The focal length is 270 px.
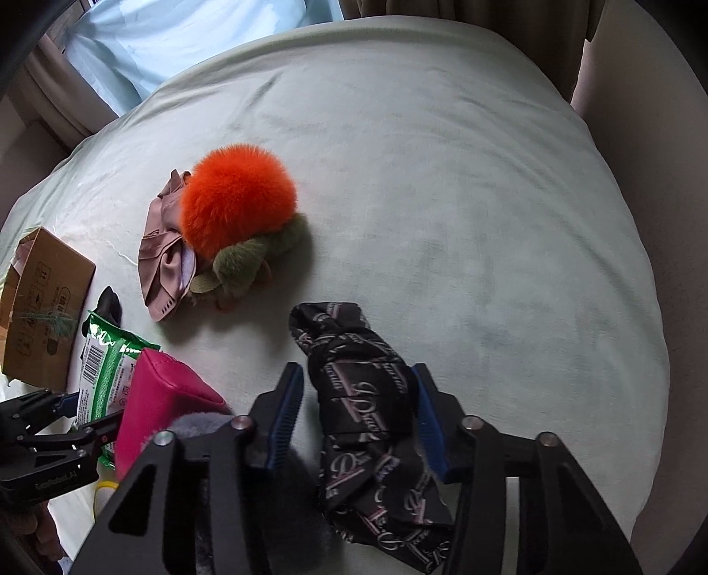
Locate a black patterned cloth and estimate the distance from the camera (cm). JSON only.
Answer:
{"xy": [362, 398], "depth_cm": 8.7}

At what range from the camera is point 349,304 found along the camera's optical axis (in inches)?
4.63

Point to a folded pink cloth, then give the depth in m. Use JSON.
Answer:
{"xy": [159, 260], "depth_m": 0.136}

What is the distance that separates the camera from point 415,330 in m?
0.118

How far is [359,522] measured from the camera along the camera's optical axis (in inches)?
2.41

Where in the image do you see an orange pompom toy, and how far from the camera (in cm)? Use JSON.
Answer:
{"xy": [237, 207], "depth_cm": 10.7}

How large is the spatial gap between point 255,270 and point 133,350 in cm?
11.3

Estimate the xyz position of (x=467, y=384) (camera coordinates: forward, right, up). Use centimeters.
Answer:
(10.5, 4.8, -3.6)

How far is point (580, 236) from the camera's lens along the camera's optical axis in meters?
0.117

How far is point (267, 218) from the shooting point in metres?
0.115

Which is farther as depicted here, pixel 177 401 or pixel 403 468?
pixel 177 401

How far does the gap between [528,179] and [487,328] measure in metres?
0.109

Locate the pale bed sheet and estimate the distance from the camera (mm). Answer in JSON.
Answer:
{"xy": [441, 177], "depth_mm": 147}

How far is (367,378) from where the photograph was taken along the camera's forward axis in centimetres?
9.1

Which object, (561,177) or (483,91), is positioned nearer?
(561,177)

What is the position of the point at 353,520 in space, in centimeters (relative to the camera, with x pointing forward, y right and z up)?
(6.2, 0.0, -6.7)

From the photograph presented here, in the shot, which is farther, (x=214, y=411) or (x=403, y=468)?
(x=214, y=411)

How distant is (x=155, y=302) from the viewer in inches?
5.47

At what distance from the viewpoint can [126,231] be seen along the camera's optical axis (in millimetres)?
199

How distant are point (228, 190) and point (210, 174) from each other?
1.5cm

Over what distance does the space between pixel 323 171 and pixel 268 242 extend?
7.5 centimetres
